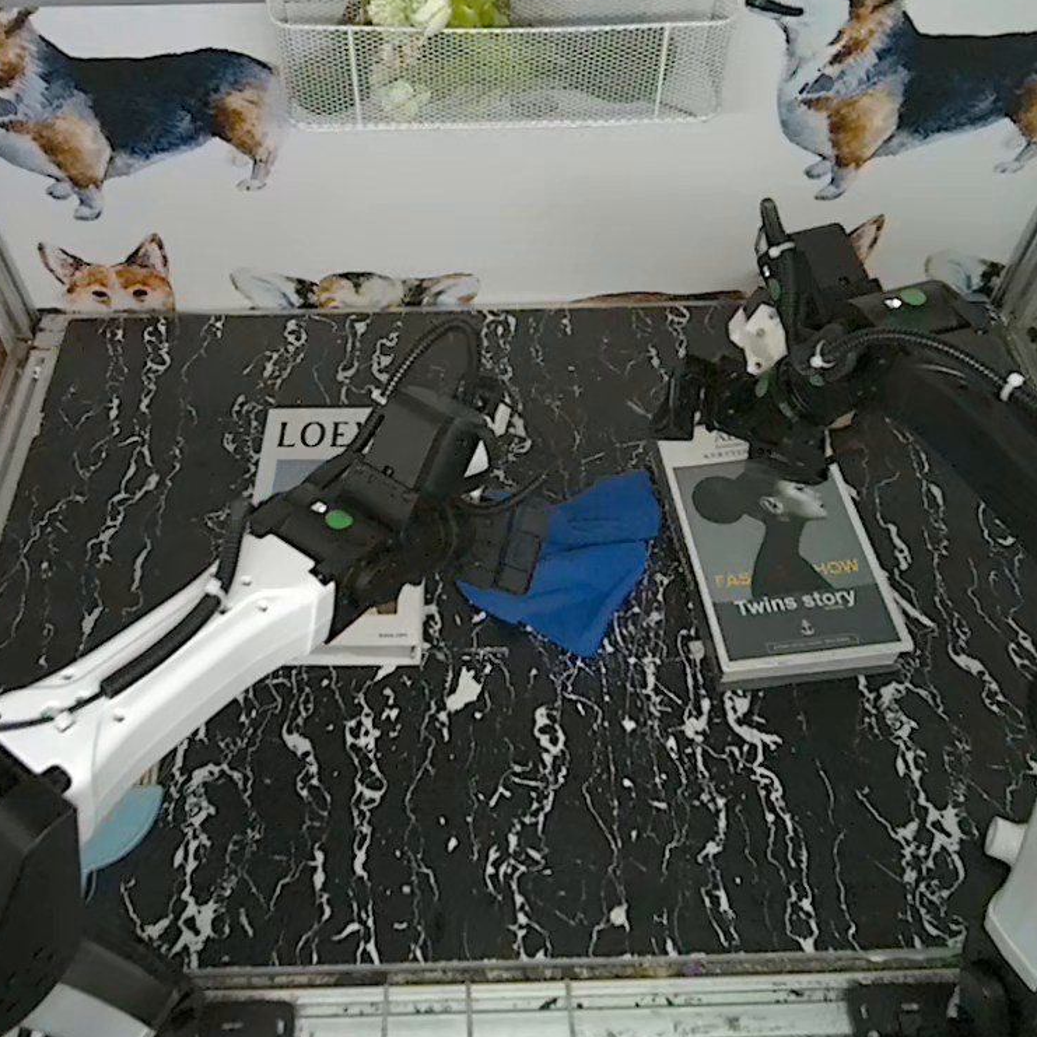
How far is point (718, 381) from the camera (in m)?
0.804
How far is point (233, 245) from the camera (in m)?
1.200
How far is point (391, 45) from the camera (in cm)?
88.4
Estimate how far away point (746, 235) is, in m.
1.215
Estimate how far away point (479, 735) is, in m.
0.913
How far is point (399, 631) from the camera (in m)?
0.928
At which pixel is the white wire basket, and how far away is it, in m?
(650, 31), 0.856 m
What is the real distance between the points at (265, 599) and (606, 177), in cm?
73.1
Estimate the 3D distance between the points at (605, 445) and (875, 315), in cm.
50.0
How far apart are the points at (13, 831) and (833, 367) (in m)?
0.512
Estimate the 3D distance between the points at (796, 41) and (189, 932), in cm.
95.9
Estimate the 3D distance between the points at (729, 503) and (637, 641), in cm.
16.7
